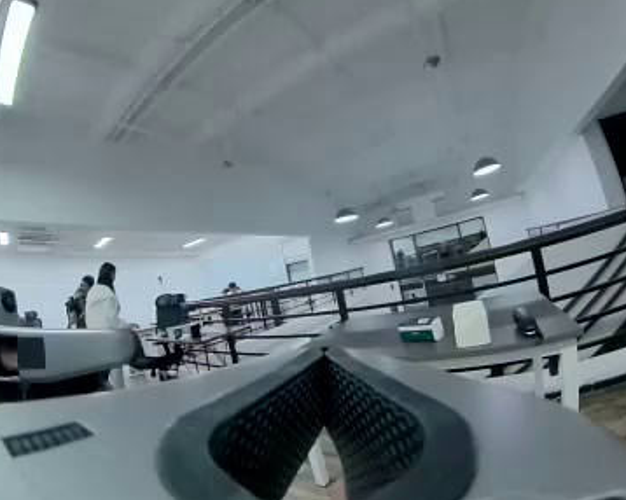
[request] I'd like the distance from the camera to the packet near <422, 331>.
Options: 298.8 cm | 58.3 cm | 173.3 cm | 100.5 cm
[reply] 100.5 cm
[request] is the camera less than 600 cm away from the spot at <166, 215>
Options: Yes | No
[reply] Yes
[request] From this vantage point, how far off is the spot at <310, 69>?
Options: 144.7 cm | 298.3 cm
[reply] 298.3 cm
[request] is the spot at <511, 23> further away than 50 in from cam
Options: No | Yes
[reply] Yes
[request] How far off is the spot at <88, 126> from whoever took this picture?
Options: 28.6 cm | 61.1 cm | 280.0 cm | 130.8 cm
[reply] 280.0 cm
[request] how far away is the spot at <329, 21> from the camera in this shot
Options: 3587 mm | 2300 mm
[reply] 2300 mm
